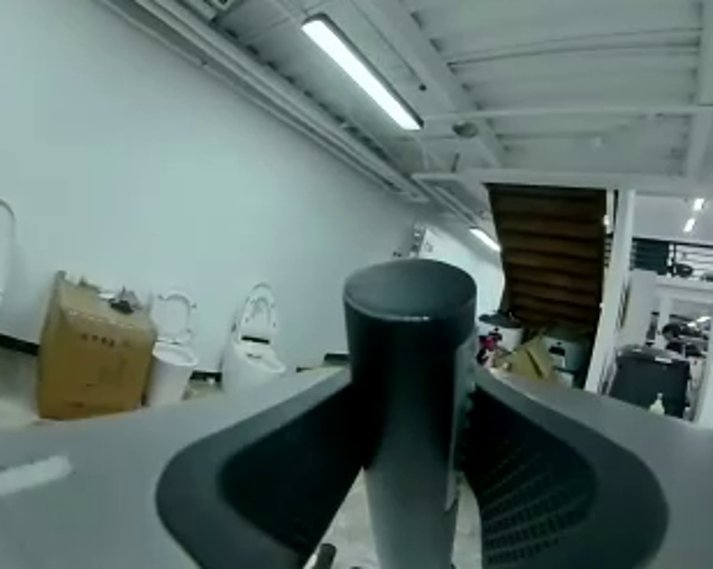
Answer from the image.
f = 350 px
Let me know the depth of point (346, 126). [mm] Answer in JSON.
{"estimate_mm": 3542}
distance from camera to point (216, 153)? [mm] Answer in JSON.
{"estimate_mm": 2825}
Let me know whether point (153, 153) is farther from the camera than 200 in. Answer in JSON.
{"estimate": false}
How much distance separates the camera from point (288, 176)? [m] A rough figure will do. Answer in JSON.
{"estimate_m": 3.38}
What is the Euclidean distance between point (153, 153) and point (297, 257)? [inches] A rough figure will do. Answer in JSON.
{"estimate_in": 68}
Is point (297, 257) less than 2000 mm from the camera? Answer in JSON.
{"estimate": false}
